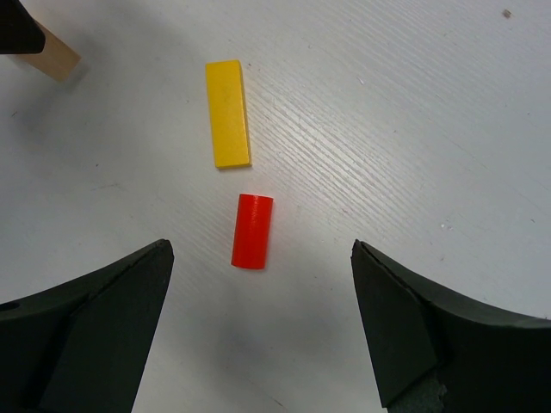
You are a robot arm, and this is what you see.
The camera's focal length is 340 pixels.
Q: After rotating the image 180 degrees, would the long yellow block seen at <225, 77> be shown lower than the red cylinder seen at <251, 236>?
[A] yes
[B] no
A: [A]
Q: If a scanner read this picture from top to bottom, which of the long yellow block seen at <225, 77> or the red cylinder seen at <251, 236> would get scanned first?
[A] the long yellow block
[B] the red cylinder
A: [A]
